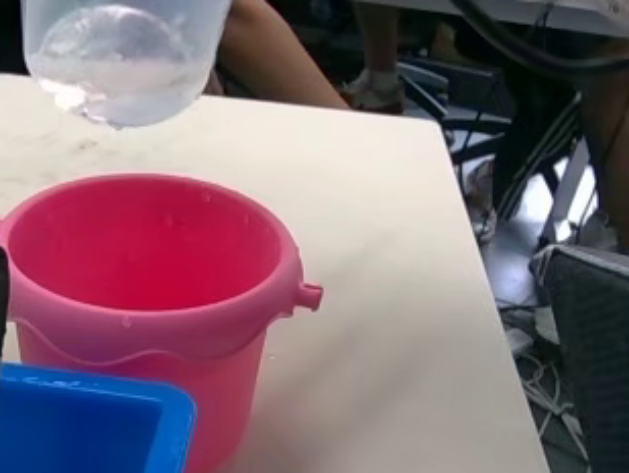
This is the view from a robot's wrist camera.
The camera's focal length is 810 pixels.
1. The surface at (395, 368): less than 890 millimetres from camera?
Yes
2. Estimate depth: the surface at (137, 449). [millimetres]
225 millimetres.
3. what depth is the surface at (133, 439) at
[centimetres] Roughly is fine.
About 22 centimetres from the camera.
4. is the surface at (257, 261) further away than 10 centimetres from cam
Yes
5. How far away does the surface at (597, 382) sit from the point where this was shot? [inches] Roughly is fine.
4 inches, roughly.
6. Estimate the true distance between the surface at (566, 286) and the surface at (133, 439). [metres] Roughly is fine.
They're about 0.16 metres apart.
